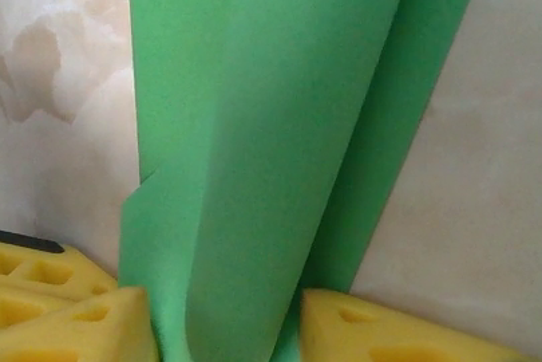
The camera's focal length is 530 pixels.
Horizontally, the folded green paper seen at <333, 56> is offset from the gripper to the right.
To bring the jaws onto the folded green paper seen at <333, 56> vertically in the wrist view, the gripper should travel 48 millimetres up.
